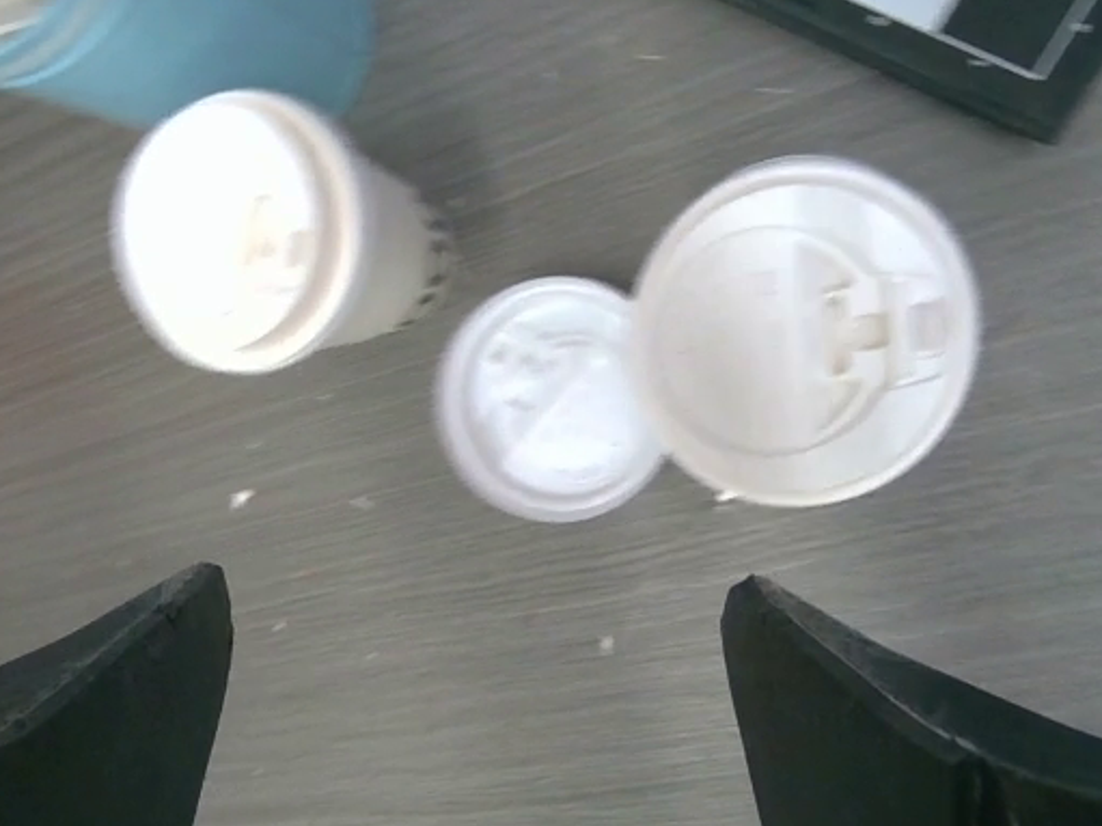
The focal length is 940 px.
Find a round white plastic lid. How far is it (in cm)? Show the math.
Position in the image: (233, 208)
Edge pixels: (237, 93), (237, 372)
Size in the image = 372 − 93 = 279 px
Physical size ≈ 8.6 cm
Depth = focal length × physical size / size in the image = 940 × 8.6 / 279 = 29.0 cm
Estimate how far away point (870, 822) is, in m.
0.091
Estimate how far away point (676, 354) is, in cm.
24.9
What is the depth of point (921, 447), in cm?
23.1
